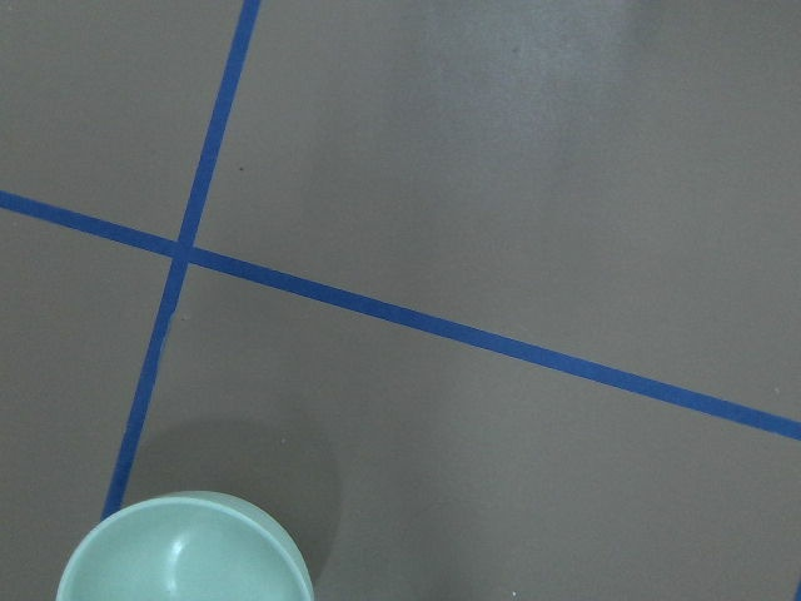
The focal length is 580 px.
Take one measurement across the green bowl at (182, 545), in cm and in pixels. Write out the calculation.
Actual size ≈ 10.9 cm
Opposite edges: (78, 546), (295, 546)
Size in pixels = 295 − 78 = 217 px
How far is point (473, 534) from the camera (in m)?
0.338
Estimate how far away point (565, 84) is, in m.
0.330
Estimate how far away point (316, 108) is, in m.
0.337
